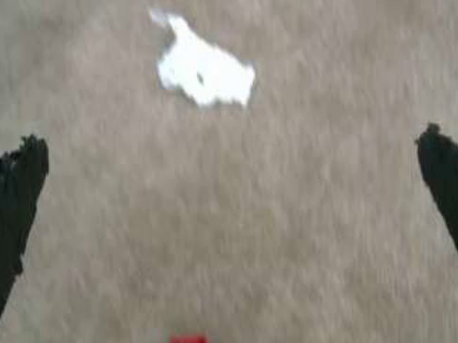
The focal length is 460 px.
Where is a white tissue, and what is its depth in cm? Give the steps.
Pixel: (203, 71)
Edge pixels: (176, 89), (208, 43)
Apparent size = sqrt((208 - 176)^2 + (89 - 43)^2) = 56 px
Actual size ≈ 6.0 cm
Depth = focal length * actual size / apparent size = 460 * 6.0 / 56 = 49.3 cm
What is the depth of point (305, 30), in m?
0.542
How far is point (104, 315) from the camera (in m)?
0.395
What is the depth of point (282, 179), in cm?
44.6
